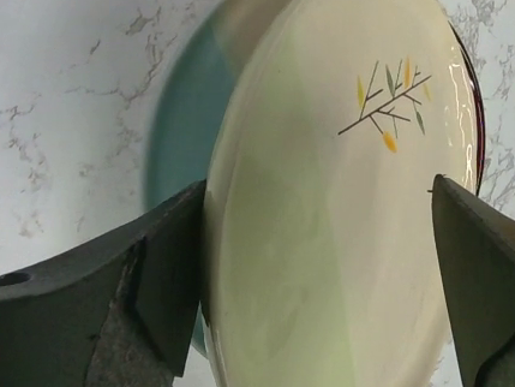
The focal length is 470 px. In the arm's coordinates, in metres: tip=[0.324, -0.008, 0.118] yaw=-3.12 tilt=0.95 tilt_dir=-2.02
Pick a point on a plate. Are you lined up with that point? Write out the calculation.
Plate: pixel (353, 107)
Spot straight below the gripper: (306, 186)
Offset right in the picture ~ 0.027 m
Offset up in the picture ~ 0.025 m
Picture right, in the arm's axes = (cos(yaw), sin(yaw)) = (cos(-3.12), sin(-3.12)) = (-1.000, -0.022)
Picture up, in the arm's axes = (-sin(yaw), cos(yaw)) = (0.022, -1.000)
Move = offset right * picture right + offset up * picture up = 0.027 * (-1.000, -0.022) + 0.025 * (0.022, -1.000) = (-0.026, -0.026) m
New position = tip + move = (0.324, -0.008) + (-0.026, -0.026) = (0.298, -0.034) m
Length of the move = sqrt((-0.026)**2 + (-0.026)**2) = 0.037 m
Lined up (within 0.02 m)? 0.037 >= 0.02, so no
